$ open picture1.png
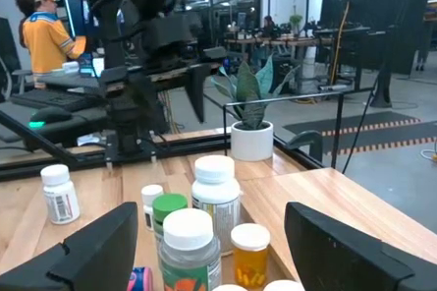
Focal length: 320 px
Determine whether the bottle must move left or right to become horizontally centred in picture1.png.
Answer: right
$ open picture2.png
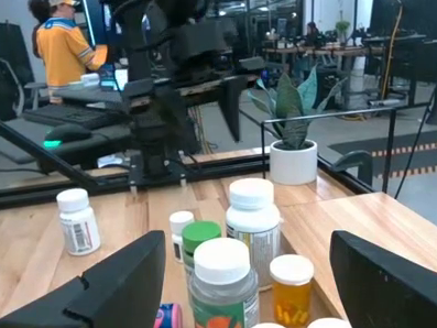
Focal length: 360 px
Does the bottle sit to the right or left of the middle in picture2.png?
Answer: left
